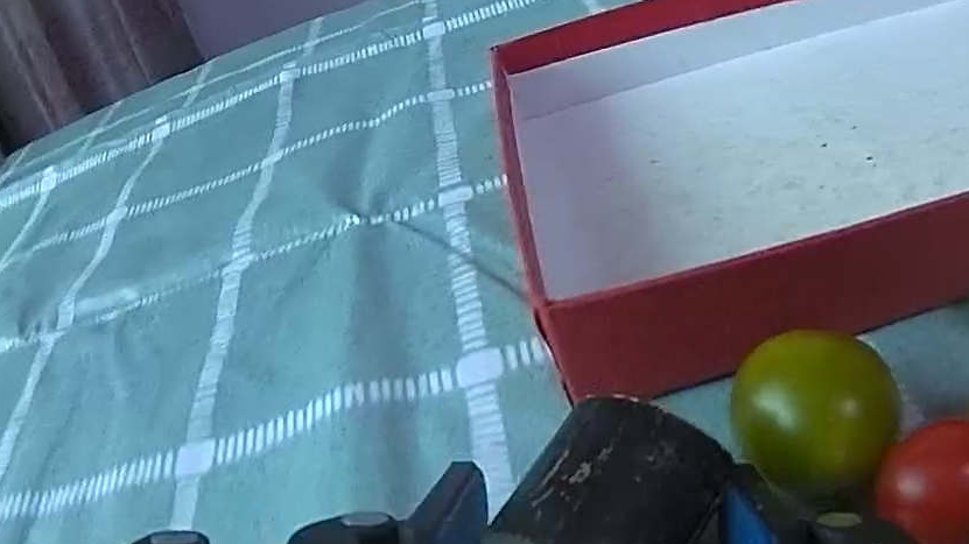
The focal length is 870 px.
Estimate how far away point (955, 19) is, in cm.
33.8
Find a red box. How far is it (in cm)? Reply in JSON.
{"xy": [827, 140], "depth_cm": 28.0}
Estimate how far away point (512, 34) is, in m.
0.454
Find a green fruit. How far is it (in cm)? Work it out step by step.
Position in the image: (814, 397)
Edges: (731, 415), (899, 415)
Size in the image = 899 − 731 = 168 px
Actual size ≈ 3.3 cm
Depth = focal length × actual size ÷ size in the image = 870 × 3.3 ÷ 168 = 17.1 cm
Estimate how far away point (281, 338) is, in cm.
26.4
